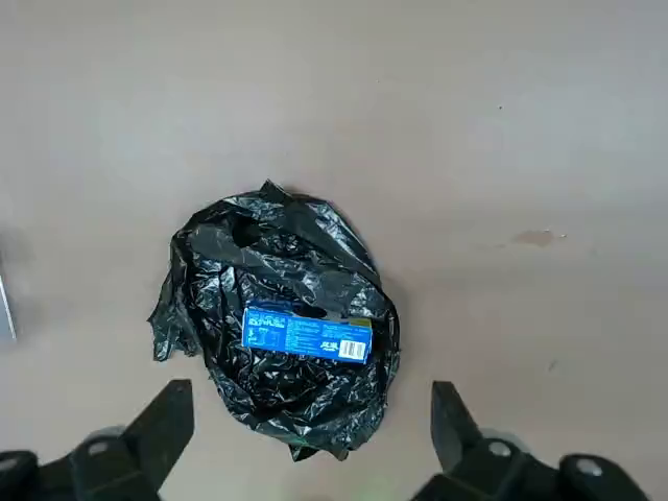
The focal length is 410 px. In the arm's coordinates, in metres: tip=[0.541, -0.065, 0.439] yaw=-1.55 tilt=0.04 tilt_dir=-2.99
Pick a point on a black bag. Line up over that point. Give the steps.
Black bag: at (269, 244)
Spot straight below the gripper: (332, 248)
Offset right in the image ≈ -0.078 m
Offset up in the image ≈ 0.007 m
Image right, in the arm's axes = (cos(yaw), sin(yaw)) = (cos(-1.55), sin(-1.55)) = (0.021, -1.000)
Image up, in the arm's axes = (-sin(yaw), cos(yaw)) = (1.000, 0.021)
Move = offset right × image right + offset up × image up = -0.078 × (0.021, -1.000) + 0.007 × (1.000, 0.021) = (0.005, 0.078) m
Goal = tip + move = (0.541, -0.065) + (0.005, 0.078) = (0.546, 0.013) m
Distance to move = √(0.005² + 0.078²) = 0.078 m
Lined up before the move (within 0.02 m)? 0.078 ≥ 0.02, so no
